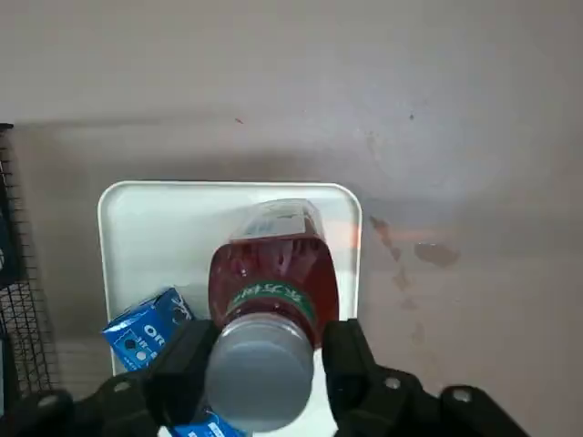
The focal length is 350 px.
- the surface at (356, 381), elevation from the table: 26.2 cm
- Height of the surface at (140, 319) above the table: 5.7 cm
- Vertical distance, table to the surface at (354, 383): 26.2 cm
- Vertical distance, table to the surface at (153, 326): 5.7 cm
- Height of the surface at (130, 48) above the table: 0.0 cm
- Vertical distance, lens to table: 35.9 cm
